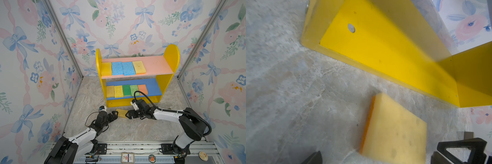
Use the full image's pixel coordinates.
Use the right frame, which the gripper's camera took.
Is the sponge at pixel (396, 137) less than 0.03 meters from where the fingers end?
no
